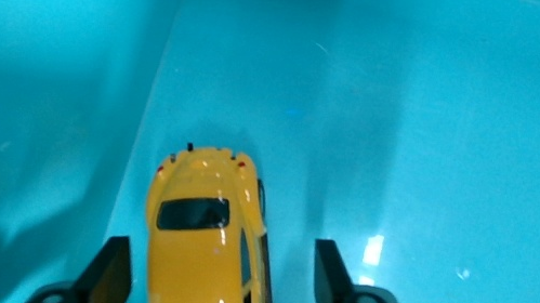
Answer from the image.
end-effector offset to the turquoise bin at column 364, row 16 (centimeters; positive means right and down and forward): [+5.7, -9.4, +1.8]
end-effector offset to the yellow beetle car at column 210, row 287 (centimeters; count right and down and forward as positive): [-0.4, +0.1, -2.0]
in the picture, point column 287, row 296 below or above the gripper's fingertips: below
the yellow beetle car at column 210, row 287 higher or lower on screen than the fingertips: lower
